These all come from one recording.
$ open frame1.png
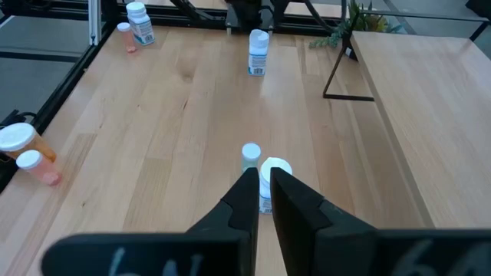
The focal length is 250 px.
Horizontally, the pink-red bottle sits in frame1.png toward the left.
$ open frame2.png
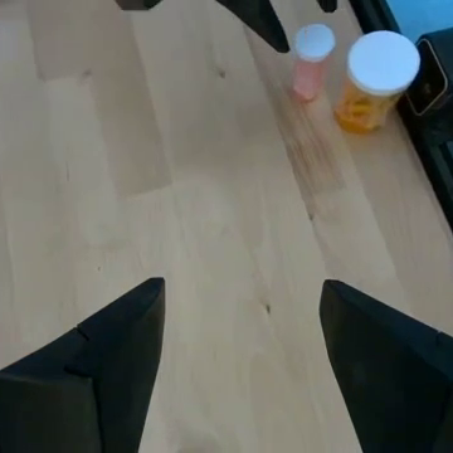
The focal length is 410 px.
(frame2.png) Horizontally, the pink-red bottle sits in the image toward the right.
